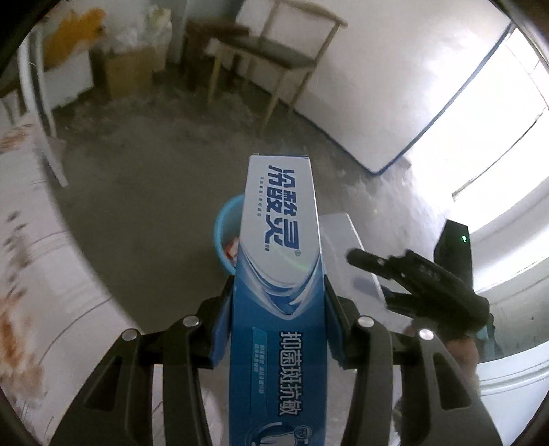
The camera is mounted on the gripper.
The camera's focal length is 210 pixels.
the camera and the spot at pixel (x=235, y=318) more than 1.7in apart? Yes
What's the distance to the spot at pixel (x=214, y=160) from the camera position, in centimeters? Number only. 82.2
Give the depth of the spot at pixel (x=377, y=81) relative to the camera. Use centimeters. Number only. 81.0
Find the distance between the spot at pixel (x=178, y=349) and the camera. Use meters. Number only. 0.061
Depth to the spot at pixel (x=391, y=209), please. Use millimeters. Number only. 1128
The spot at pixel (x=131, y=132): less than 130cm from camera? Yes
